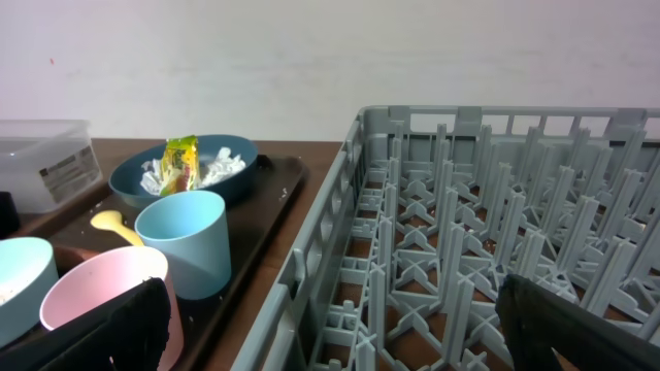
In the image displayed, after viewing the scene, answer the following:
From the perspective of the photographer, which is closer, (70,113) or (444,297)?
(444,297)

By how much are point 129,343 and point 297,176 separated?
17.43 inches

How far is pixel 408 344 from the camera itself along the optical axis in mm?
261

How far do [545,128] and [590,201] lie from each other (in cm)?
24.6

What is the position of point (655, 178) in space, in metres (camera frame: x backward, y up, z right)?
(-0.396, 0.006, 0.392)

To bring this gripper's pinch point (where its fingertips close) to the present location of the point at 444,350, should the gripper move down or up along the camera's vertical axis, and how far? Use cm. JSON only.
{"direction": "down", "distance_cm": 8.8}

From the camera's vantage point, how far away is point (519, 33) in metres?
0.495

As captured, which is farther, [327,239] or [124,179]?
[124,179]

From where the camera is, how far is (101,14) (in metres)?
0.608

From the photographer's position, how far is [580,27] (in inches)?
18.80

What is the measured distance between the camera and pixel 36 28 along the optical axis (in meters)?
0.645

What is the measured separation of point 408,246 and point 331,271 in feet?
0.336

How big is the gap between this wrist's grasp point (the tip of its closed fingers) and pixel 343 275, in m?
0.234

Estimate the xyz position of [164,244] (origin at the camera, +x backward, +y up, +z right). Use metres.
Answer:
(-0.266, -0.049, -0.130)

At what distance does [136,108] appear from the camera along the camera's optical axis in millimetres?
687

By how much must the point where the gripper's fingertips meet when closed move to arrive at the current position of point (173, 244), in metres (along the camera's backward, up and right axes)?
(-0.173, -0.014, -0.123)

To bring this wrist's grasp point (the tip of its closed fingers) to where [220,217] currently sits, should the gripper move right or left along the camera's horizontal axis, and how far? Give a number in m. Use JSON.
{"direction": "left", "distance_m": 0.092}

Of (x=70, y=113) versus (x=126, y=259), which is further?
(x=70, y=113)

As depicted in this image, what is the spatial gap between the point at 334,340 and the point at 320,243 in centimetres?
7.7

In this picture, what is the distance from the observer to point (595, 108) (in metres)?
0.428

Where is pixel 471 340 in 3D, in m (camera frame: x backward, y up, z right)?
(-0.252, -0.119, 0.110)

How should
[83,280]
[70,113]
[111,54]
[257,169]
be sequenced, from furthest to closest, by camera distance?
1. [70,113]
2. [111,54]
3. [257,169]
4. [83,280]

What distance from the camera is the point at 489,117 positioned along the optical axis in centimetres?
47.5

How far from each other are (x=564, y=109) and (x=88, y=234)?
2.076 feet

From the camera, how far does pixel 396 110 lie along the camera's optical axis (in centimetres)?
48.0

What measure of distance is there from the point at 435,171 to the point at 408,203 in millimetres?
87

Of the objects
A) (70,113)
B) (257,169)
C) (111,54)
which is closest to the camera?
(257,169)
